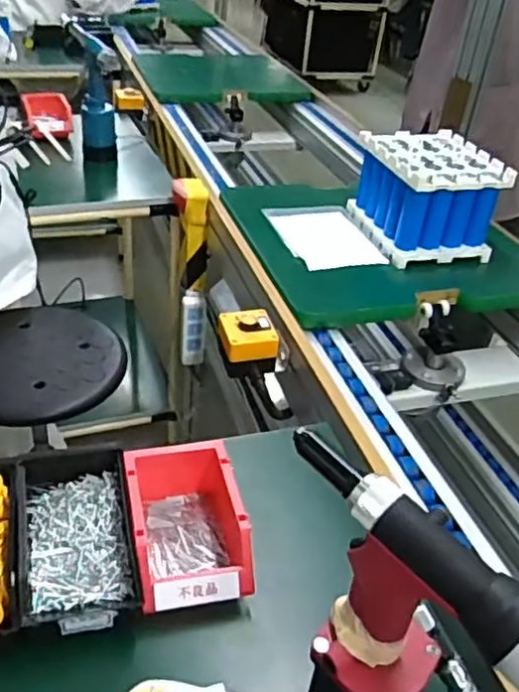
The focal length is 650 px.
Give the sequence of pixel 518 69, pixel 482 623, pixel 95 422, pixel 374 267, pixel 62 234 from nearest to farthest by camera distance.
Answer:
pixel 482 623
pixel 374 267
pixel 518 69
pixel 95 422
pixel 62 234

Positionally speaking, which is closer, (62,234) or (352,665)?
(352,665)

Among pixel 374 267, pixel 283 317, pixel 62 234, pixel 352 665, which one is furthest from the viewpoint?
pixel 62 234

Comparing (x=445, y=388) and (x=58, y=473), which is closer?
(x=58, y=473)

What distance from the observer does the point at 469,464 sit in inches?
51.19

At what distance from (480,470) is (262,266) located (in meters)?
0.60

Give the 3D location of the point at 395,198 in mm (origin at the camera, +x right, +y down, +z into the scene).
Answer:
(226, -247, 1105)

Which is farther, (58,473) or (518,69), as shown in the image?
(518,69)

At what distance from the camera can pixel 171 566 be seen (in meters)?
0.64

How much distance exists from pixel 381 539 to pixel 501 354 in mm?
803

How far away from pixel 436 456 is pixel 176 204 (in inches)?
29.67

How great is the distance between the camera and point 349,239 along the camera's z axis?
3.887ft

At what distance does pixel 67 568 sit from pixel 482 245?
87.8 cm

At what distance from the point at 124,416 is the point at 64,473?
1079mm

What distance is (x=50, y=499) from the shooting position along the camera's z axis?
0.64 meters

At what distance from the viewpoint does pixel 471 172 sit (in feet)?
3.55

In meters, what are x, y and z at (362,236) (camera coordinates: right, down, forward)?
(0.187, -0.198, 1.200)

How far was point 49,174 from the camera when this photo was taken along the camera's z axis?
1.50 meters

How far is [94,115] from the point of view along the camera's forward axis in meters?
1.44

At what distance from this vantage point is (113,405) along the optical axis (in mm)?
1754

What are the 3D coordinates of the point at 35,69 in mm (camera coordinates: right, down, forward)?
(-825, -1017, 2375)

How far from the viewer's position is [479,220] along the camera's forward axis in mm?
1110

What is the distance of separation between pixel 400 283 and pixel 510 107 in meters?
0.68
